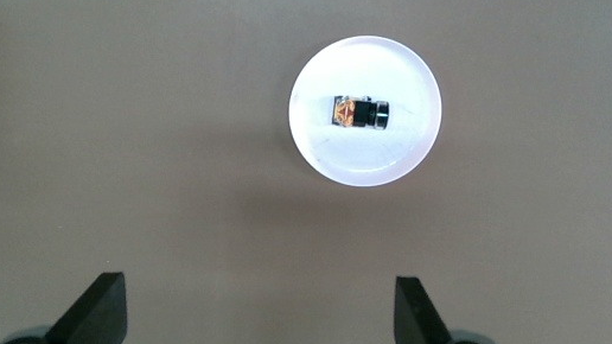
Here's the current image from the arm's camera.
Q: Left or right: where is the plate at column 361, row 65 relative to the jaws? Tell me briefly.
A: I'd say right.
Q: In the gripper's frame of reference, is the plate at column 361, row 65 up or down from the jaws' axis, and how much? Tell me briefly.
A: Move 8.0 centimeters up.
Q: Approach-axis distance from fingertips to the plate at column 361, row 65, please. Tell me briefly.
A: I'd say 41.2 centimeters.
